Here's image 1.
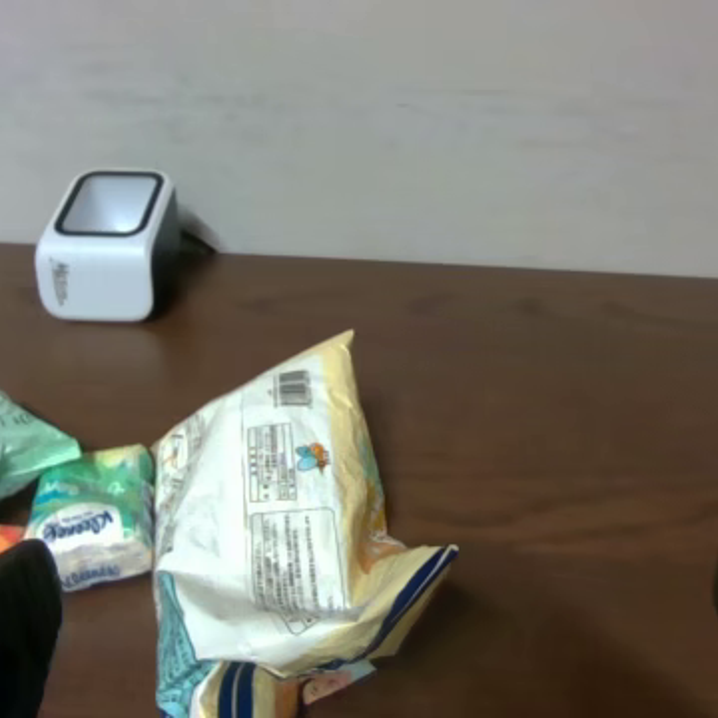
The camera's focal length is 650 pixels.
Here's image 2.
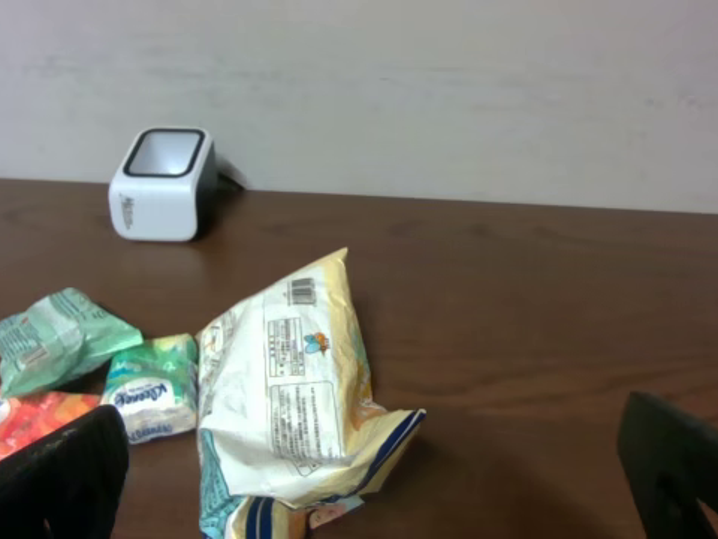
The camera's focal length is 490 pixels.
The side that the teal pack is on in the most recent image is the left.
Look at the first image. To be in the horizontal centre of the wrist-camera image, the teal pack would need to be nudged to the right.
